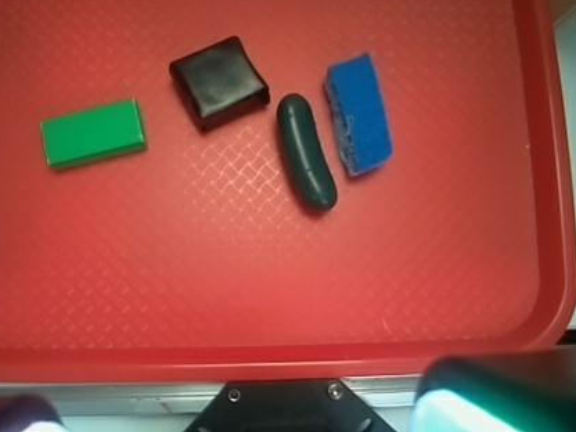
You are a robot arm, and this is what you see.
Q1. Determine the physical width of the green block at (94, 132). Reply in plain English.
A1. It measures about 0.032 metres.

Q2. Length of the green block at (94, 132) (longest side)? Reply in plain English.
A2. Estimated 0.062 metres.

